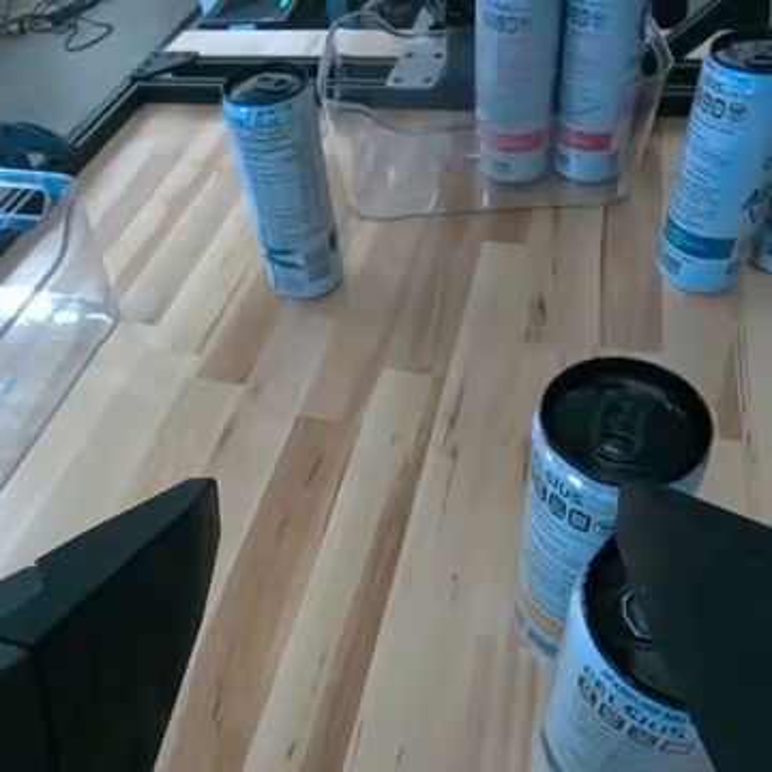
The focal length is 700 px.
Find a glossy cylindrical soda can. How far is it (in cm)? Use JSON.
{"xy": [524, 131], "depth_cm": 54.5}
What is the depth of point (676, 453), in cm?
21.4
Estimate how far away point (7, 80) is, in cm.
301.6
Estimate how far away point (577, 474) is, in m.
0.217
